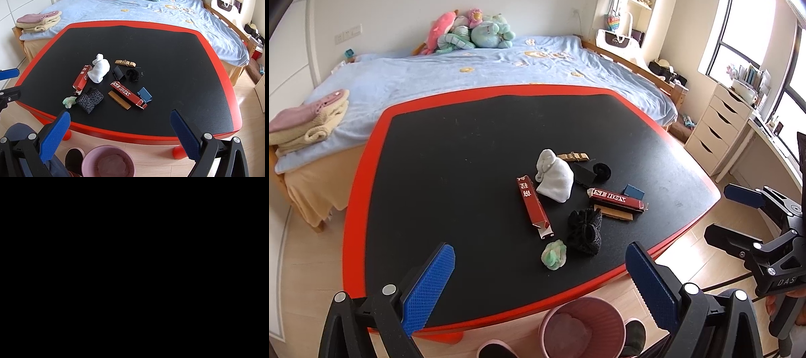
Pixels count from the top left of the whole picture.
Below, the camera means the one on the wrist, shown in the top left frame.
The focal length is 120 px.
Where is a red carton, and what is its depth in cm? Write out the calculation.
Pixel: (129, 95)
Endpoints: (112, 82), (145, 107)
Size in the image = √((145 − 112)² + (107 − 82)²) = 41 px
Actual size ≈ 9.4 cm
Depth = focal length × actual size / size in the image = 120 × 9.4 / 41 = 27.5 cm
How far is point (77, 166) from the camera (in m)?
0.464
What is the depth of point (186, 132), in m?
0.074
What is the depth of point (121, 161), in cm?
51.2
